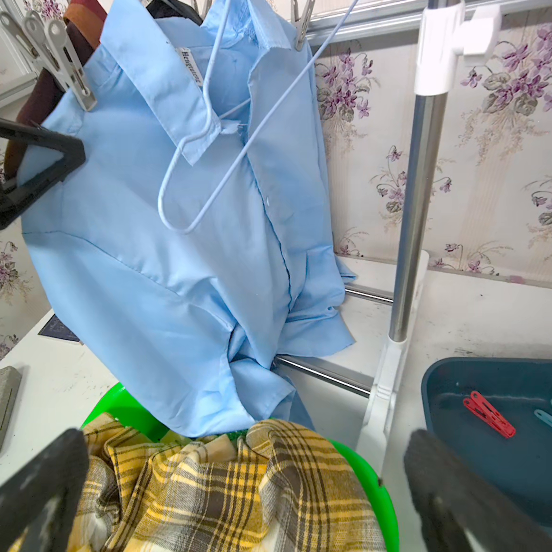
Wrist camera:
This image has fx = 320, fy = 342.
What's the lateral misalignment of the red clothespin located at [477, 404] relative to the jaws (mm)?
right 296 mm
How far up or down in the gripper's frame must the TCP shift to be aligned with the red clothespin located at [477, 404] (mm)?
down 240 mm
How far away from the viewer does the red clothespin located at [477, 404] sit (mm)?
404 mm
